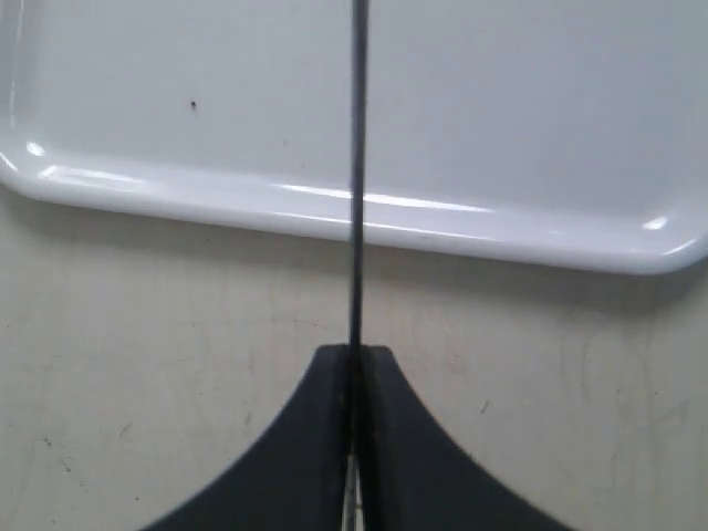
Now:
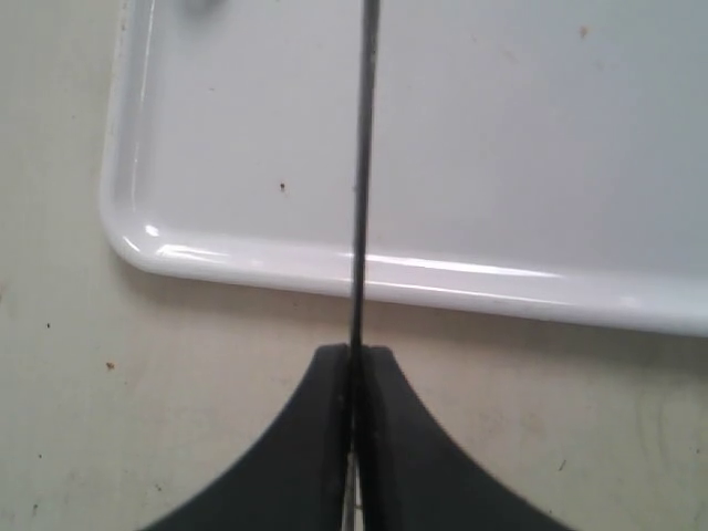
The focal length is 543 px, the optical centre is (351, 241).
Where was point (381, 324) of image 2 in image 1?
[301, 261]
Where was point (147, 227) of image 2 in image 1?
[29, 144]
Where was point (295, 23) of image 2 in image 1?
out of view
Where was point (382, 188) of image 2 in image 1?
[307, 111]
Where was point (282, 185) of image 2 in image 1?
[193, 102]
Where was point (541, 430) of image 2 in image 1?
[465, 371]
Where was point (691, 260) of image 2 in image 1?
[623, 197]
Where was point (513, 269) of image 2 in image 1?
[445, 203]
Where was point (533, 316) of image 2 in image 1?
[463, 253]
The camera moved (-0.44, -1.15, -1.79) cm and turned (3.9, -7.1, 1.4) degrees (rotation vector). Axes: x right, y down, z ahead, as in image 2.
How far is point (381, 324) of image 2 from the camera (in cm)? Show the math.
Match in image 1: (301, 261)
Lens distortion: small
Corrected for the turn = (301, 261) rotated by (-3.9, 7.1, -1.4) degrees = (369, 298)
Parallax in y = 298 - 324 = -26 px
Pixels from centre = 298 - 241 = 57 px
Depth = (focal length * move down - pixels from centre * move ahead) / parallax = (543 * (-1.15) - 57 * (-1.79)) / (-26) = (-624.45 - (-102.03)) / (-26) = -522.42 / (-26) = 20.1 cm
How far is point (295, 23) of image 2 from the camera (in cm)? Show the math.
Match in image 1: out of view, so can't triangulate
Depth by eye ≈ 22.2 cm
